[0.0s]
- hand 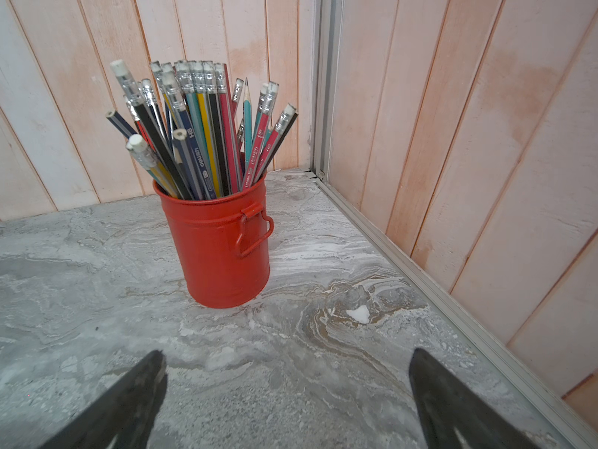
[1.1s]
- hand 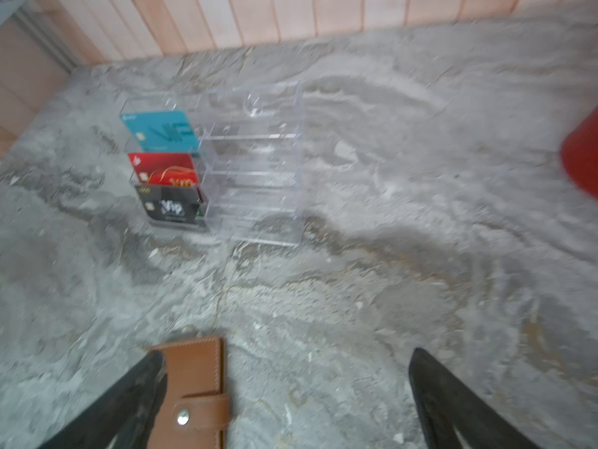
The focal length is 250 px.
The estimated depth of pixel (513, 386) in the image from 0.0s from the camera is 20.6 centimetres.
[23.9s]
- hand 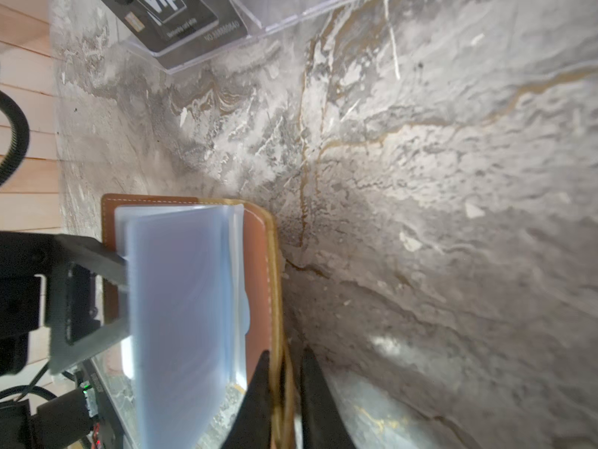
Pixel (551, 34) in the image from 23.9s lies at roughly 6.2 centimetres from the camera.
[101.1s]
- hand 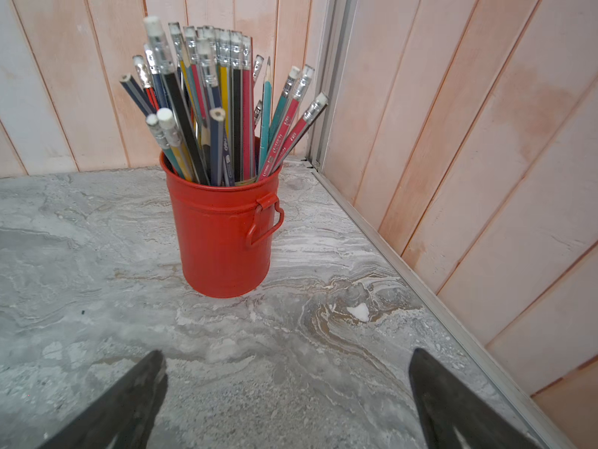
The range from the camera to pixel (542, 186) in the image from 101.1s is 23.1 centimetres.
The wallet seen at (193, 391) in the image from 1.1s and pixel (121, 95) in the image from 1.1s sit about 52.2 centimetres from each other.
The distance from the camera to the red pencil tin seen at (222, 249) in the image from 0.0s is 20.4 centimetres.
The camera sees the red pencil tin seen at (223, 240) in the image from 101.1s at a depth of 19.1 centimetres.
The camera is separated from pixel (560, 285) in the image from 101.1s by 23.1 centimetres.
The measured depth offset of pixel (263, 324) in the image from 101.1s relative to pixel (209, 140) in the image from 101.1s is 9.2 centimetres.
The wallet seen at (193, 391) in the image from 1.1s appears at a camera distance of 20.4 centimetres.
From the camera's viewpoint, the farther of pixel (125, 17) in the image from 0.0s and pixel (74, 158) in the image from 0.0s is pixel (74, 158) in the image from 0.0s.
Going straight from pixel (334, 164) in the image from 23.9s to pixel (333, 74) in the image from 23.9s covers 3.2 centimetres.
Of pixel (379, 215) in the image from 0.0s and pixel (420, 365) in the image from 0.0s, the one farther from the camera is pixel (379, 215) in the image from 0.0s.
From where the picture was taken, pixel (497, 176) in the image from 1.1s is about 24.5 centimetres away.
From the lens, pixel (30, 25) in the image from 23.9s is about 42.9 centimetres away.
